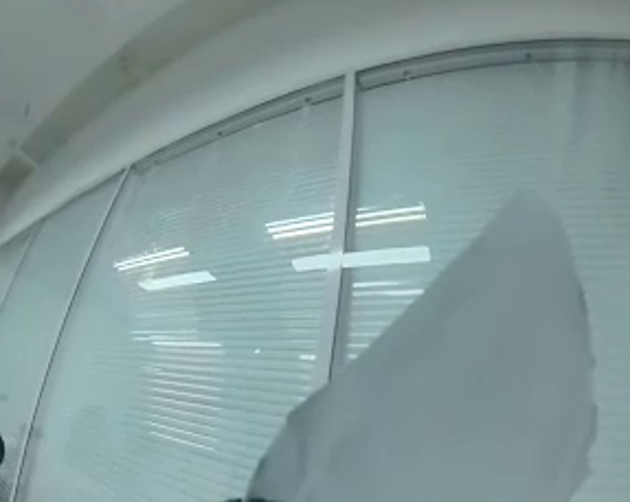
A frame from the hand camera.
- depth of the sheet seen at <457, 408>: 48.4 centimeters
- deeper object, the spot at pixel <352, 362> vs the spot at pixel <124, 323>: the spot at pixel <124, 323>
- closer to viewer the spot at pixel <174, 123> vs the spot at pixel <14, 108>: the spot at pixel <174, 123>
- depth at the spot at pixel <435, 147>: 82.9 centimeters
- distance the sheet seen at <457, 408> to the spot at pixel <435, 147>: 60.6 centimeters
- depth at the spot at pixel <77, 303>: 107.5 centimeters
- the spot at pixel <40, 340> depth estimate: 106.1 centimeters
